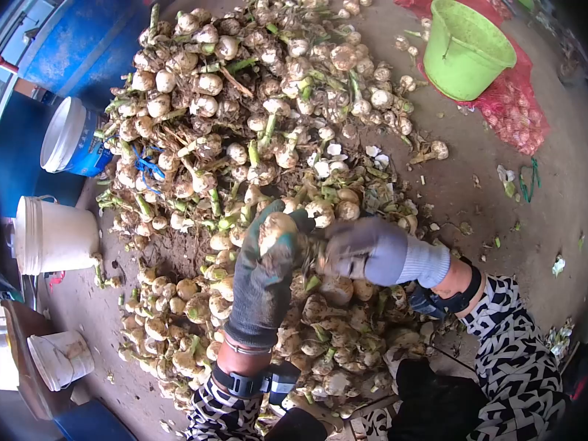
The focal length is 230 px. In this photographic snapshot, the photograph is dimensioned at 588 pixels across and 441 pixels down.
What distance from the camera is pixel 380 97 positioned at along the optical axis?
45.5 centimetres

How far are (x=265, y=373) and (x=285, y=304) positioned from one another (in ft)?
0.325

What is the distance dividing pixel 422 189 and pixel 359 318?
0.365 metres

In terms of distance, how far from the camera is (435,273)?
0.218m

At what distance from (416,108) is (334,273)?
56.5 centimetres

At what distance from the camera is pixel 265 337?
0.247 metres

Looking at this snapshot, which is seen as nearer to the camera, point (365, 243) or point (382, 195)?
point (365, 243)

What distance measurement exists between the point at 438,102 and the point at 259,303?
701mm

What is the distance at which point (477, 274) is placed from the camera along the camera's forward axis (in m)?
0.224

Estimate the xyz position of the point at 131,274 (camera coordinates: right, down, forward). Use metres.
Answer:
(-0.570, 0.193, 0.633)

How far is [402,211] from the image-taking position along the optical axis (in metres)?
0.479

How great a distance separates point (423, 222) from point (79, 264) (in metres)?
1.202

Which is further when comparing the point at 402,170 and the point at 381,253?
the point at 402,170

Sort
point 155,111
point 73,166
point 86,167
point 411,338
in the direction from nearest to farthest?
point 155,111
point 411,338
point 73,166
point 86,167

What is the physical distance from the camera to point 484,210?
0.481 m

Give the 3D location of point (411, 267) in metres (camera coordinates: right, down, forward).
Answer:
(0.127, 0.050, 0.218)

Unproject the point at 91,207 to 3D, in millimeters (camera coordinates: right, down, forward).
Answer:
(-884, -53, 695)

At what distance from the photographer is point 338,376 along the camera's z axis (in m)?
0.403

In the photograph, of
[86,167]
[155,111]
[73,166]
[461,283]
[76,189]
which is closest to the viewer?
[461,283]

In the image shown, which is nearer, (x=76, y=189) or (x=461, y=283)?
(x=461, y=283)

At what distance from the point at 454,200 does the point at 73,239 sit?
1.298m

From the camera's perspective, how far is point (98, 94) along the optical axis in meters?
0.522

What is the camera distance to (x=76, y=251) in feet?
1.886
